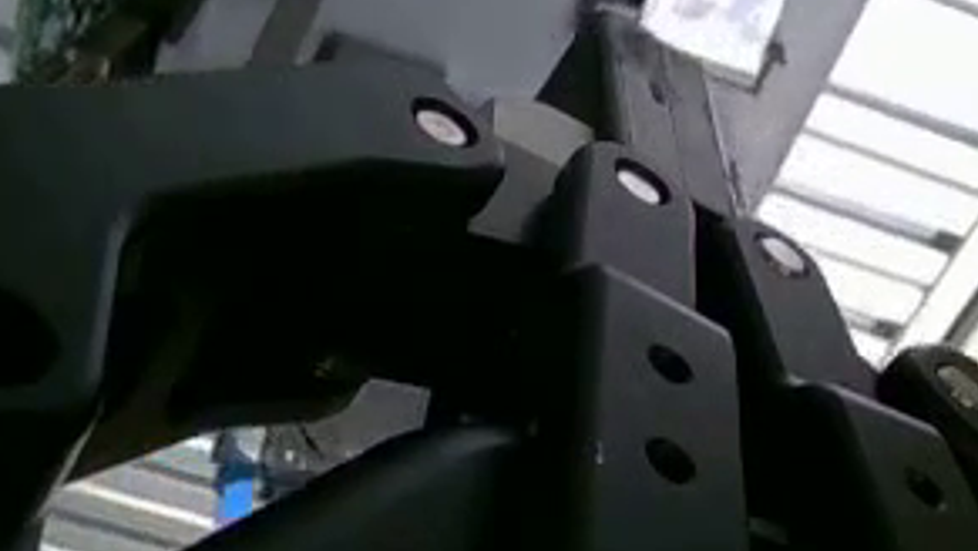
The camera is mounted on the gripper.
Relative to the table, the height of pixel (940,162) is 0.0 in.
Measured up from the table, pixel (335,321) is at 10.5 in.
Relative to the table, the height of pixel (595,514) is 11.8 in.
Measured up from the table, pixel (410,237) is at 10.4 in.
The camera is 13.9 in above the table.
